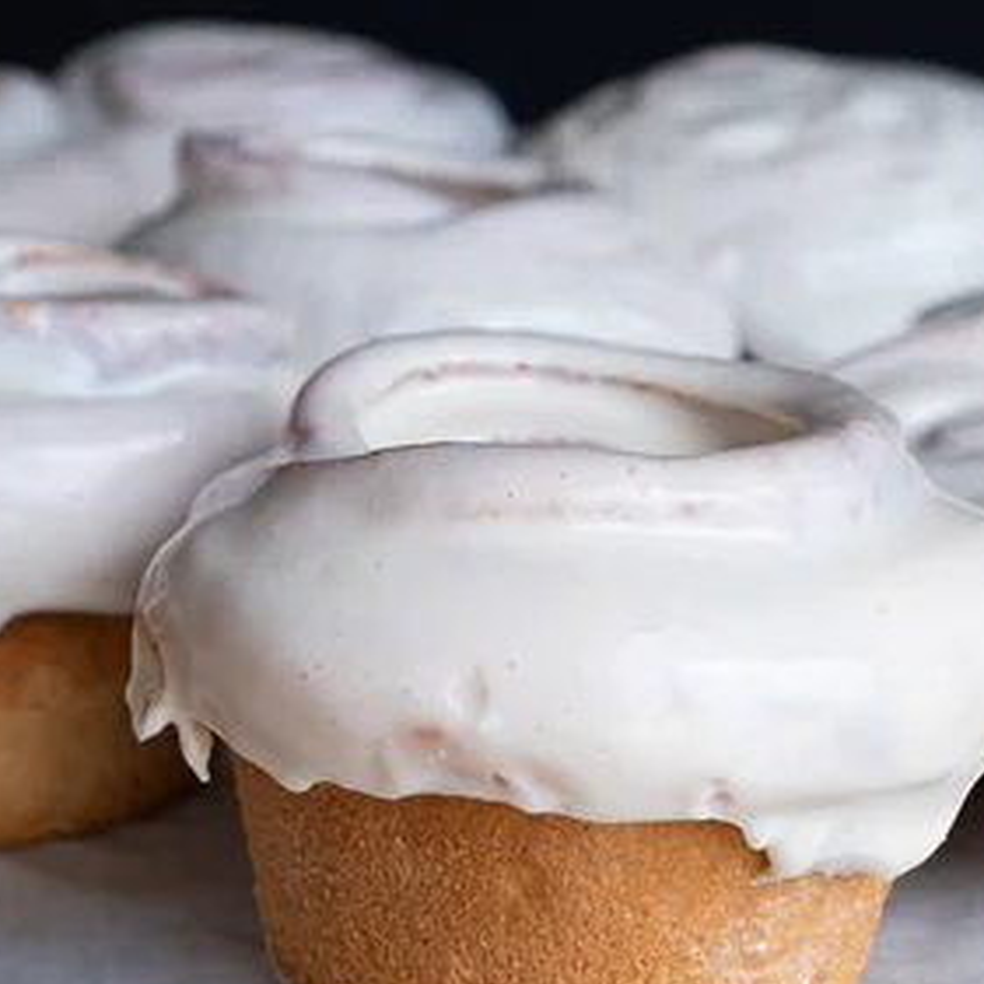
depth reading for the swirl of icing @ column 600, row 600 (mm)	400
